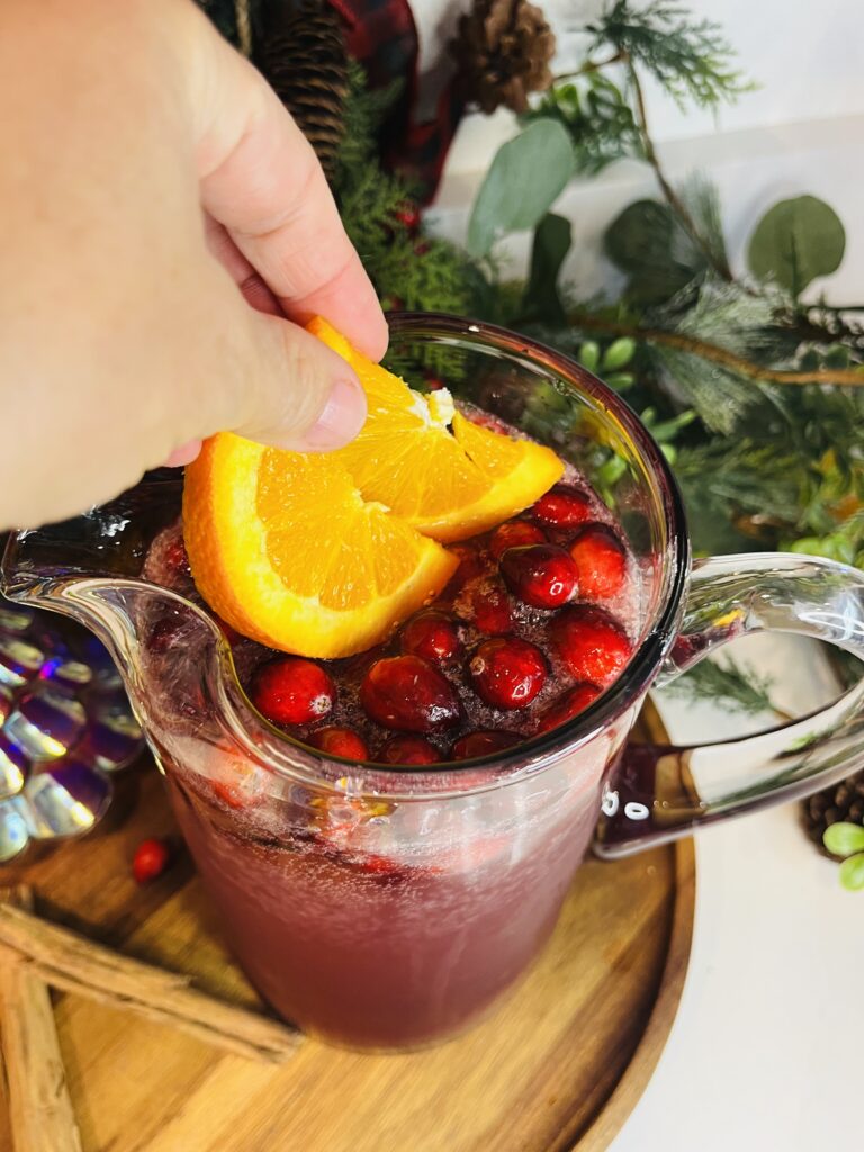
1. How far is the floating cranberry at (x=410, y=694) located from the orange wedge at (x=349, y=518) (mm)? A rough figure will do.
Somewhere around 44mm.
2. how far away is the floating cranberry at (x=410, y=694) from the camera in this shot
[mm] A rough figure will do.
Looks like 300mm.
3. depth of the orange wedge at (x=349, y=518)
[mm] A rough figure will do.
Roughly 325mm.
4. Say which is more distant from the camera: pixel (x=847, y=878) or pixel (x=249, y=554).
I'd go with pixel (x=847, y=878).
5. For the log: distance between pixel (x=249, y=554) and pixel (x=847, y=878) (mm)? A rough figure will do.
Roughly 199mm.
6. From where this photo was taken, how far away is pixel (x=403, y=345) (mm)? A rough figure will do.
366mm.
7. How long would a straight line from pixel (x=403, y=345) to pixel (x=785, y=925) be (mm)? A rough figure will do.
Approximately 179mm.
